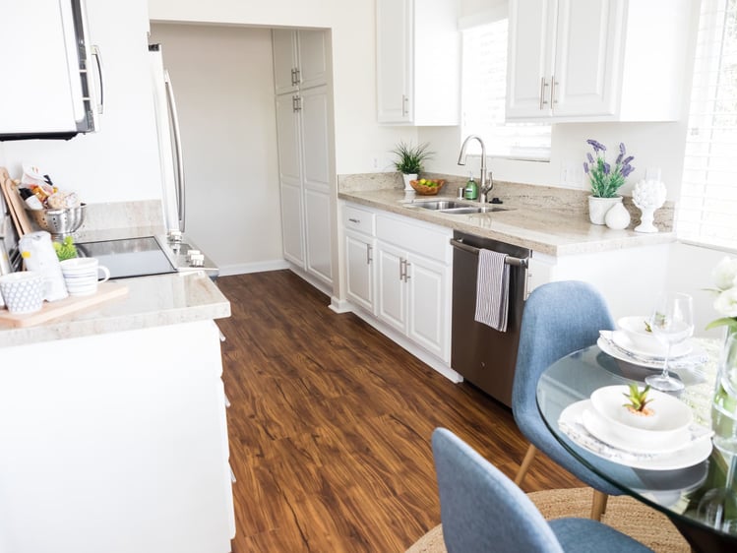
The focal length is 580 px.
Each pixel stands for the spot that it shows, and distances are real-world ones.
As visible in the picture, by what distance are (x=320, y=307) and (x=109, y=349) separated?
3.15 meters

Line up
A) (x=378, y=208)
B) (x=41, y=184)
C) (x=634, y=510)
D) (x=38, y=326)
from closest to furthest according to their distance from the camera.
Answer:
(x=38, y=326), (x=634, y=510), (x=41, y=184), (x=378, y=208)

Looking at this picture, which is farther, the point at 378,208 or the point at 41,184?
the point at 378,208

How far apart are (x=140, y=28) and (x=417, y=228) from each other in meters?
1.81

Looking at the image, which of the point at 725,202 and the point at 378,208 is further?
the point at 378,208

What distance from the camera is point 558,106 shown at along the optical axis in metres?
2.79

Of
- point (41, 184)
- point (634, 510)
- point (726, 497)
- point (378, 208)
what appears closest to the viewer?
point (726, 497)

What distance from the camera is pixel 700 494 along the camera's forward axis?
110 centimetres

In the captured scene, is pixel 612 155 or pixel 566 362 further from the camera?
pixel 612 155

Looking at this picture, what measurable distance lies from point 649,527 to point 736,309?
1.28 metres

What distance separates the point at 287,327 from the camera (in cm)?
435

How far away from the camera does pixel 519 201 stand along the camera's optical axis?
11.8 feet

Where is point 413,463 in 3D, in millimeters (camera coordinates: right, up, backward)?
(197, -816, -2541)

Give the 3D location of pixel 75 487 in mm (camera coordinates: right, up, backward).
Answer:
(-861, -620, -1713)

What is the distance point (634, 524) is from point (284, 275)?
426 centimetres

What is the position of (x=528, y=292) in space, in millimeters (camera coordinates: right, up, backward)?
(724, -73, -2636)

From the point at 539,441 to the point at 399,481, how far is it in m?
0.79

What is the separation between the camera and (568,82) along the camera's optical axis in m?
2.72

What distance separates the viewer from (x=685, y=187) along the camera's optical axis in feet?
8.69

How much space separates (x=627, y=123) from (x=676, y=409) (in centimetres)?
195

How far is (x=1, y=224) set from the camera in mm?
2355

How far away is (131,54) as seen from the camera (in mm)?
2955

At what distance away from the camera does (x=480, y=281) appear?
9.33ft
